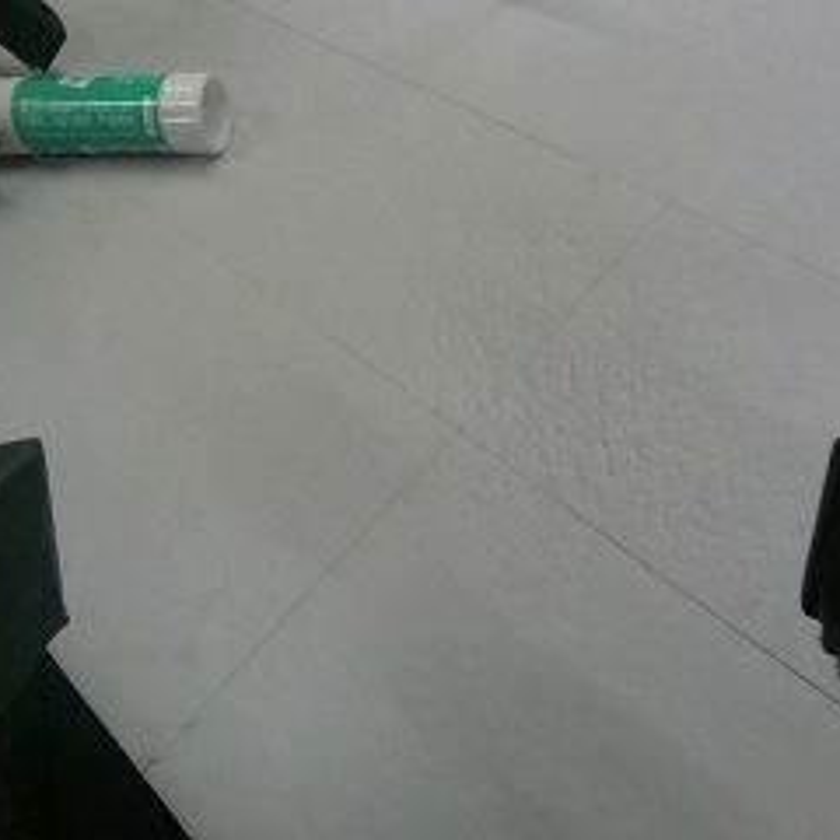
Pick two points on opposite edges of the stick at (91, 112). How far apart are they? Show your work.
Physical size ≈ 2.4 cm
Opposite edges: (91, 78), (91, 155)
Size in the image = 155 - 78 = 77 px
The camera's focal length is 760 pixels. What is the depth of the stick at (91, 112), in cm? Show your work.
Depth = focal length · physical size / size in the image = 760 · 2.4 / 77 = 23.7 cm
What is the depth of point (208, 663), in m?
0.18
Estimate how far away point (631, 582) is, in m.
0.17
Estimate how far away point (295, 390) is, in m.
0.21
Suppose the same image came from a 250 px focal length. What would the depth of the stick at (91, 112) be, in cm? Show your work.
Depth = focal length · physical size / size in the image = 250 · 2.4 / 77 = 7.8 cm
